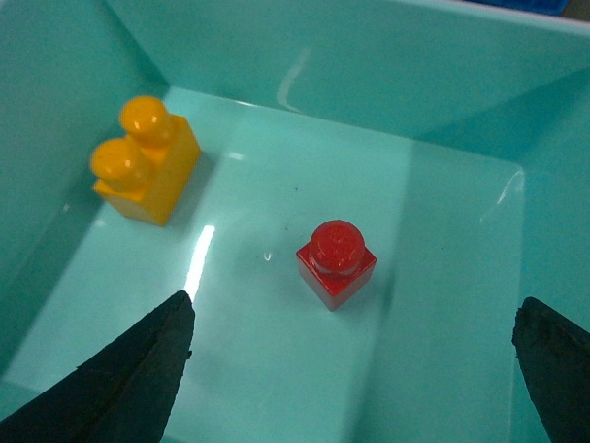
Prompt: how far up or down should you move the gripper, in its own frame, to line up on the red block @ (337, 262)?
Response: 3.6 centimetres down.

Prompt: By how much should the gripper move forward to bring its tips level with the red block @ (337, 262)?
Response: 6.8 centimetres.

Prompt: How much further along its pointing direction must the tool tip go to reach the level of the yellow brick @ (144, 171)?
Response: 11.6 centimetres.

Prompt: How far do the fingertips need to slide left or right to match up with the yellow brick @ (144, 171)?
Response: 10.2 centimetres to the left.

